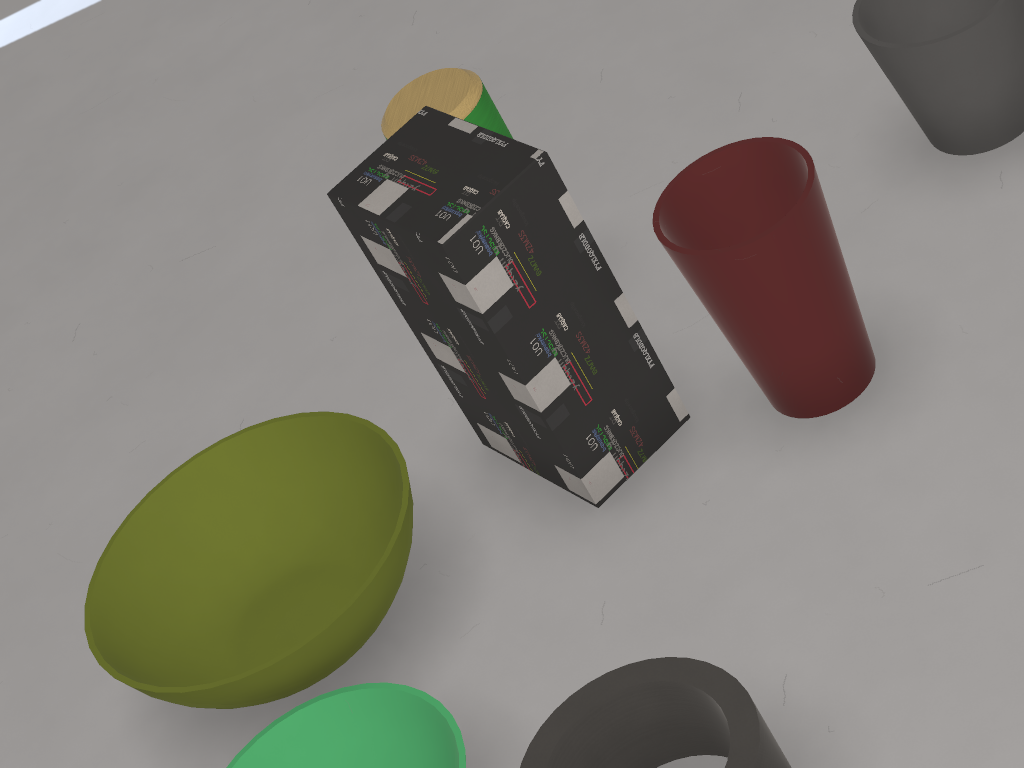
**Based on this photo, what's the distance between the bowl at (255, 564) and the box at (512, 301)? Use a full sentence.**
The estimated distance from the box at (512, 301) to the bowl at (255, 564) is 217 mm.

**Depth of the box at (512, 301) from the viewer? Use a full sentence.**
The distance between the camera and the box at (512, 301) comes out to 1027 mm.

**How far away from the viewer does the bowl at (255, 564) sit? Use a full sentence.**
The estimated depth of the bowl at (255, 564) from the camera is 1158 mm.

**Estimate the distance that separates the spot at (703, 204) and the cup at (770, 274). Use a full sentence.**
A string stretched from the spot at (703, 204) to the cup at (770, 274) would measure 65 mm.

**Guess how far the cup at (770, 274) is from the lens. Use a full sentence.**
The camera is separated from the cup at (770, 274) by 1012 mm.

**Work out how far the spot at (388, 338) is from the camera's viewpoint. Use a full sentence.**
The spot at (388, 338) has a depth from the camera of 1258 mm.

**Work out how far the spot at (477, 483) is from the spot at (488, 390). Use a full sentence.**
The spot at (477, 483) and the spot at (488, 390) sit about 69 mm from each other.

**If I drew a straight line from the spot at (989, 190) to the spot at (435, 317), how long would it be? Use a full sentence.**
Going straight from the spot at (989, 190) to the spot at (435, 317) covers 273 mm.

